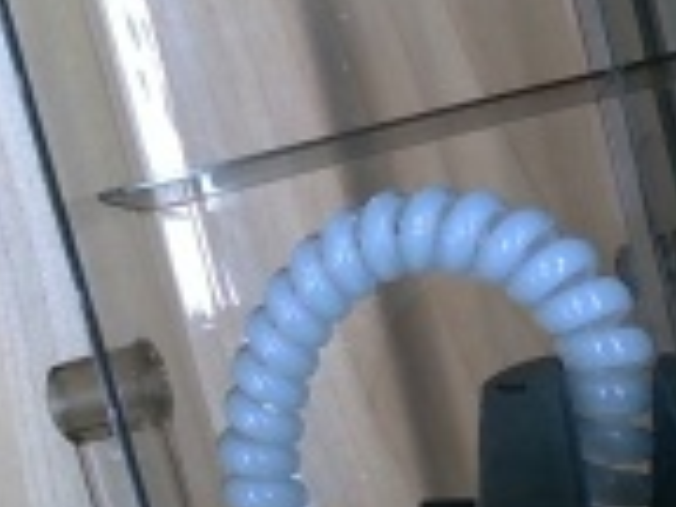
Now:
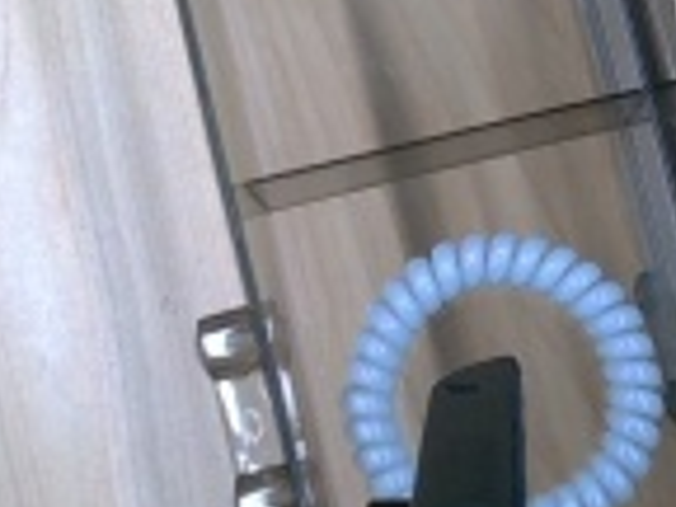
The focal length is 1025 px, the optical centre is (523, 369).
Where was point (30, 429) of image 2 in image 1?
out of view
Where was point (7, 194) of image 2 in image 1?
out of view
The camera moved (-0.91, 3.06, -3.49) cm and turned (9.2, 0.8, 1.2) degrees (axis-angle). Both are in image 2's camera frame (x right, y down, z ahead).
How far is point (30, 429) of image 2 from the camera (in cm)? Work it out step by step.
Same point in image 1: out of view, so can't triangulate
Depth ~ 23.0 cm
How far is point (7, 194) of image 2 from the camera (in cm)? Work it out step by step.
Same point in image 1: out of view, so can't triangulate
Depth ~ 23.3 cm
